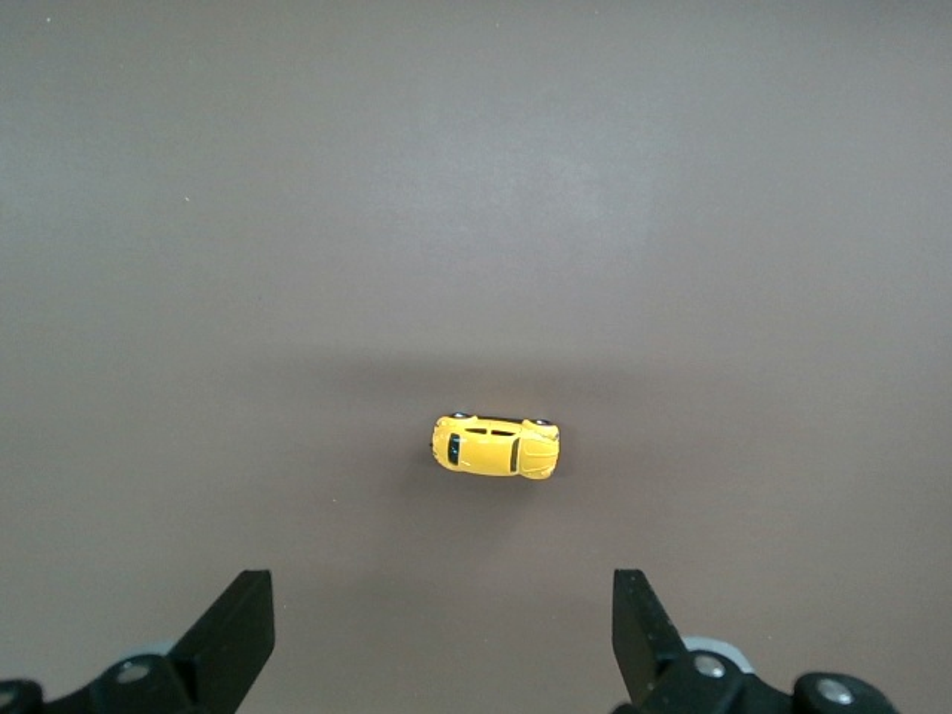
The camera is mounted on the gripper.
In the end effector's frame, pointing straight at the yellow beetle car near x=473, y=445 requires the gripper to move down.
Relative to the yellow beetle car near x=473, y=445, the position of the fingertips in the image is lower.
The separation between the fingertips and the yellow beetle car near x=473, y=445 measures 29.7 centimetres.
